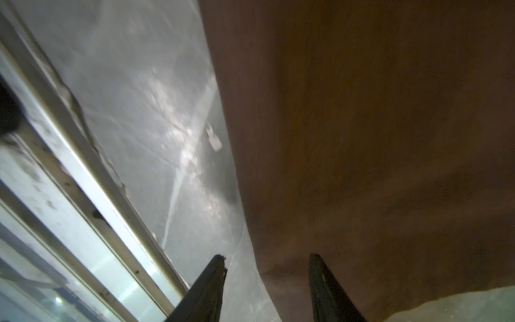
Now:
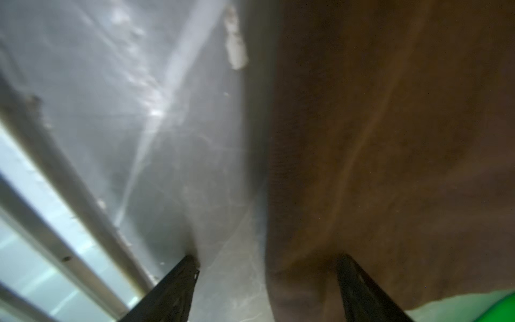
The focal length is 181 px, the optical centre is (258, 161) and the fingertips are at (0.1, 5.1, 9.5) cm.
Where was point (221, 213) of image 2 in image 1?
[226, 234]
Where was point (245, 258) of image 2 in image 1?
[251, 267]
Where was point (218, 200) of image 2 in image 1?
[221, 225]
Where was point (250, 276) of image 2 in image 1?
[258, 283]
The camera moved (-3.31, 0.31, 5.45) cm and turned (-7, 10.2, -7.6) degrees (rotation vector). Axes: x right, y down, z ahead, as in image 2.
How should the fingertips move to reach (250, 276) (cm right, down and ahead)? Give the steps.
Same point in image 1: (258, 283)
Lens distortion: small
Without the rotation = (258, 283) rotated by (7, -10.2, 7.6) degrees = (213, 252)
Disparity in x = 213 − 250 = -37 px
Pixels from centre = 213 − 258 = -45 px
Depth = (focal length × move right − pixels from centre × move ahead) ÷ disparity = (181 × (-3.31) − (-45) × 5.45) ÷ (-37) = (-599.11 − (-245.25)) ÷ (-37) = -353.86 ÷ (-37) = 9.6 cm
Right of the camera ≈ -0.4 cm
Down from the camera ≈ 5.7 cm
Offset = (right, down, depth) − fingertips = (-0.4, 5.7, 9.6) − (0.1, 5.1, 9.5) = (-0.5, 0.6, 0.1) cm
Between the fingers? yes
